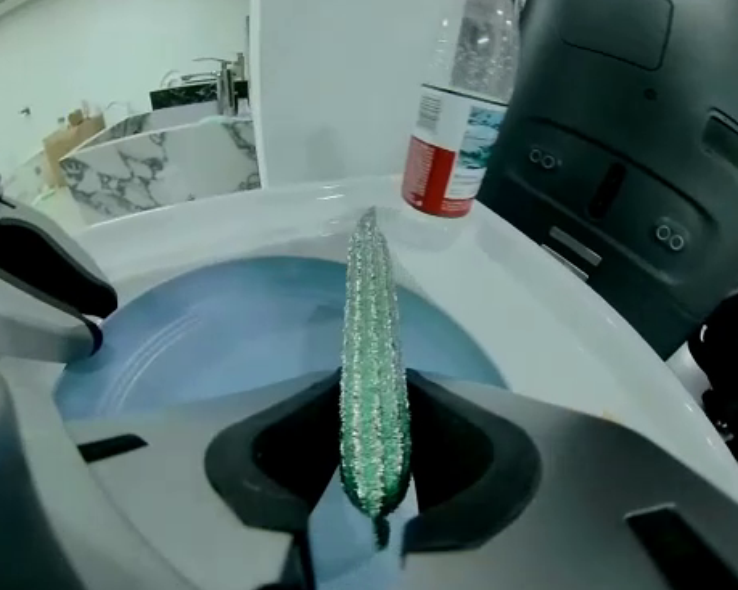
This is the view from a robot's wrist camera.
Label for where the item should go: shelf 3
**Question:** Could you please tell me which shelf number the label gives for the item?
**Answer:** The label gives shelf 3.

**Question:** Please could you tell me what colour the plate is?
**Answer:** Blue

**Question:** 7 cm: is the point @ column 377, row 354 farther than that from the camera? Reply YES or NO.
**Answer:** YES

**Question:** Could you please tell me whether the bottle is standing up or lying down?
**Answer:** Standing upright

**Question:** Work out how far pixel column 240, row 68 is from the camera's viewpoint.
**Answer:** ~95.4 cm

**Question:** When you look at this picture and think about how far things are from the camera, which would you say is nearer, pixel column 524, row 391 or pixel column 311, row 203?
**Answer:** pixel column 524, row 391

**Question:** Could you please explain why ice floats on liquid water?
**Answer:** Ice floats because it is less dense than liquid water.

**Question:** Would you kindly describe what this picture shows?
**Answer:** A gripper holds a long, bumpy green object over a blue plate on a glossy white surface, with a clear labelled bottle nearby and a marble-patterned basin and tap in the background.

